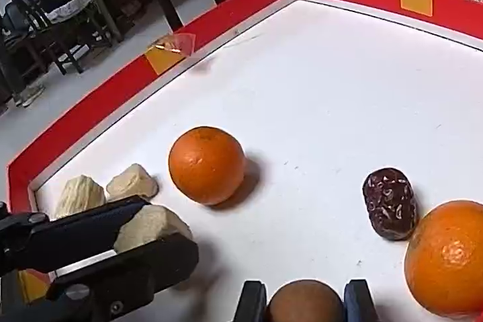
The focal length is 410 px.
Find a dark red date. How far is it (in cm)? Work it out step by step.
Pixel: (389, 204)
Endpoints: (380, 169), (402, 240)
Size in pixels = √((402 - 380)² + (240 - 169)²) = 74 px
Actual size ≈ 2.6 cm
Distance = focal length × actual size / size in pixels = 410 × 2.6 / 74 = 14.4 cm
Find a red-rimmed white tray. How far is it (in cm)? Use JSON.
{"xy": [460, 7], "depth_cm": 20.3}
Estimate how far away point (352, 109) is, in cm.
20.1
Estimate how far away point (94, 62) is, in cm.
292.8
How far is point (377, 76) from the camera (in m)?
0.214
